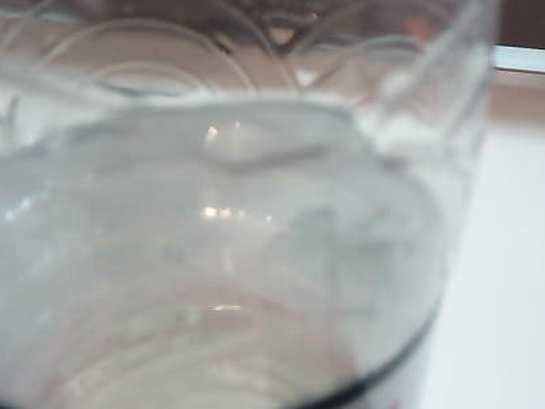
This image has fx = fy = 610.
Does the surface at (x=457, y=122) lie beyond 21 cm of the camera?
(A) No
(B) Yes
B
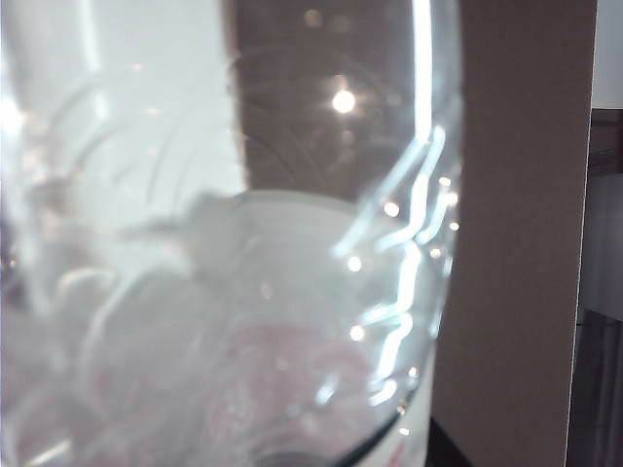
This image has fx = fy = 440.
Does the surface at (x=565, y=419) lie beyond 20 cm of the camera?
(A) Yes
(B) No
A
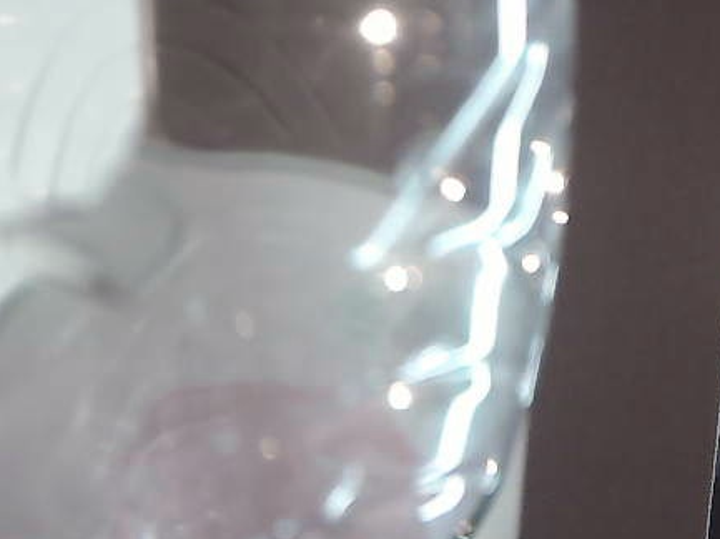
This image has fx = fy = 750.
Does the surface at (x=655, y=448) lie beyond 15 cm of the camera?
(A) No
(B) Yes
B
